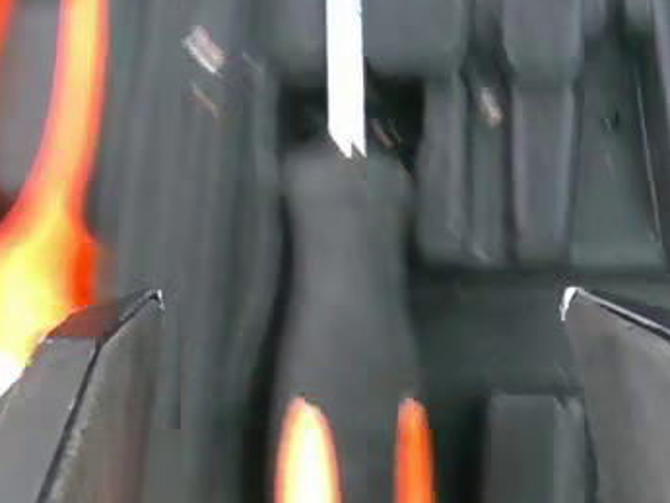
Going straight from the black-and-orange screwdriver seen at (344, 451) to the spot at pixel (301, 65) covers 66 millimetres.
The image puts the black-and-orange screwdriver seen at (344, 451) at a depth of 112 millimetres.
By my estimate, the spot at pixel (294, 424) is 115 millimetres from the camera.
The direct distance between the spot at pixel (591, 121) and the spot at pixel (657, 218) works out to 18 millimetres.
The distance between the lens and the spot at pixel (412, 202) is 126 millimetres.
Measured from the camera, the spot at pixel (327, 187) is 127 millimetres away.
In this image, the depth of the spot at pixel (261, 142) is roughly 131 millimetres.
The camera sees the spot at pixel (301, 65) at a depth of 135 millimetres.
